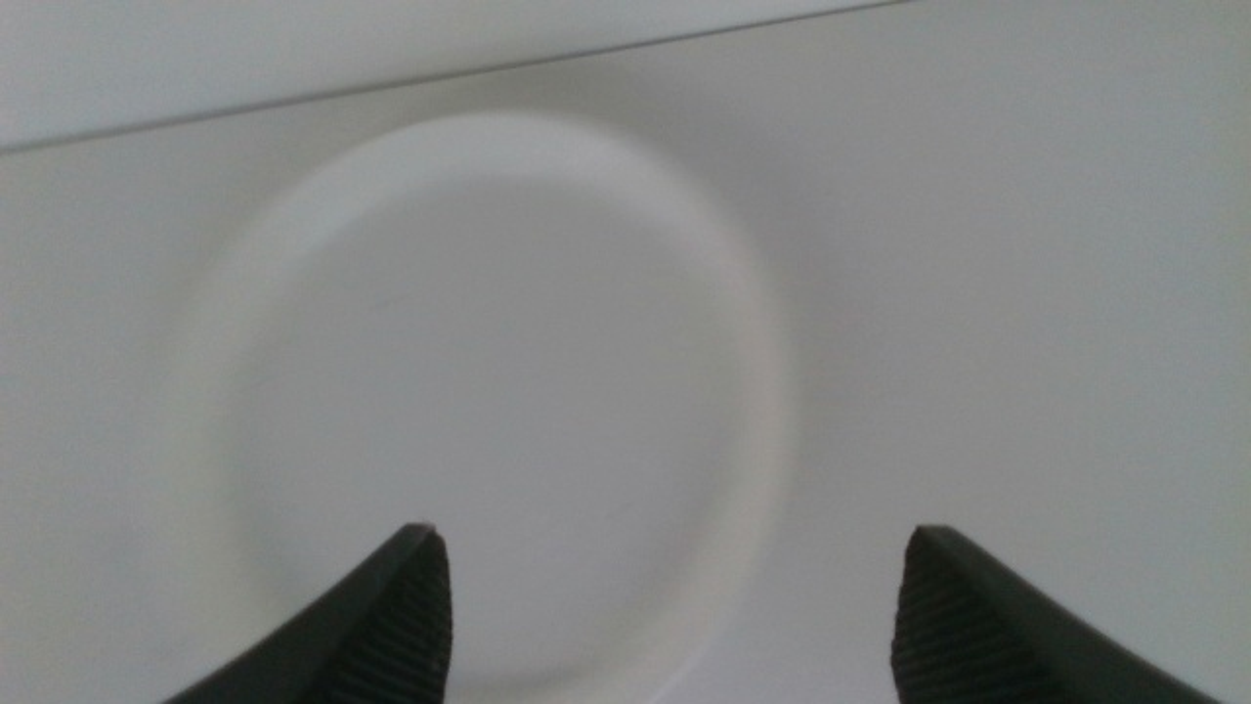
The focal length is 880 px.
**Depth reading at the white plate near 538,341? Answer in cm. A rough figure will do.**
28 cm

